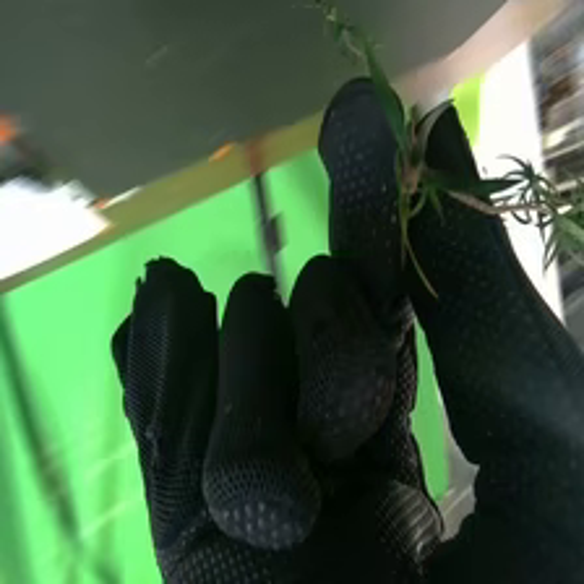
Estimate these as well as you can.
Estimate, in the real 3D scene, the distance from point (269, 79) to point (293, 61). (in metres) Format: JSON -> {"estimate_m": 0.020}
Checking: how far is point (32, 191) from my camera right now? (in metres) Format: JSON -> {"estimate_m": 0.192}
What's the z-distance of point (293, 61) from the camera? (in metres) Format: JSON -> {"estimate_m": 0.218}
